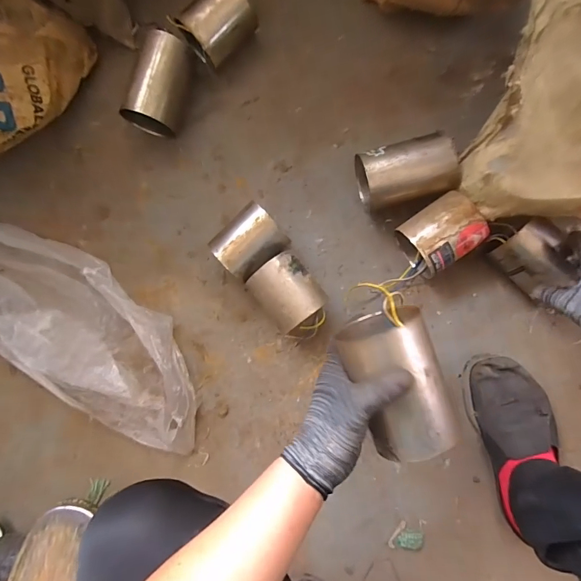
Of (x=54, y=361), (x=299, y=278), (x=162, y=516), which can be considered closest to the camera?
(x=162, y=516)

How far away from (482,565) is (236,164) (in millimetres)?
769

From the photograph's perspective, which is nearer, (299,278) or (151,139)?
(299,278)

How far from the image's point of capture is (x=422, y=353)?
0.366 meters

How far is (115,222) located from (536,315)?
2.387ft

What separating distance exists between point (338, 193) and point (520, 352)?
15.50 inches

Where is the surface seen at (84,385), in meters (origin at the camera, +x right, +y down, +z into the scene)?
(-0.336, 0.154, 0.625)

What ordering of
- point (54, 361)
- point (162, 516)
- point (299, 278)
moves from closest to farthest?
1. point (162, 516)
2. point (299, 278)
3. point (54, 361)

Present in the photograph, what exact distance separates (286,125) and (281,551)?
60.9 cm

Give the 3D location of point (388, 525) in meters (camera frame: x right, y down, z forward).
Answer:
(0.160, 0.385, 0.625)

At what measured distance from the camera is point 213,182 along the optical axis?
0.663 m

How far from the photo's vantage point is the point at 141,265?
0.683 metres

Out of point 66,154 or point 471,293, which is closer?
point 471,293

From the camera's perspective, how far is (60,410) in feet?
2.278

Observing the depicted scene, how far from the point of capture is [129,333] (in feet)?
2.211

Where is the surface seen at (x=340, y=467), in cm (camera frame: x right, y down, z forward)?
(4.7, 16.6, 35.8)

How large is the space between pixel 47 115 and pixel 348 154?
1.630 ft

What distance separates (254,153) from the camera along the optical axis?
2.191 feet

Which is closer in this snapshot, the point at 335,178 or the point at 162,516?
the point at 162,516

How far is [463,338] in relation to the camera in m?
0.622

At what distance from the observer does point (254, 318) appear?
26.03 inches

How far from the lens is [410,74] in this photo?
615 millimetres

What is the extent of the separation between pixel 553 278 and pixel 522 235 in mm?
77
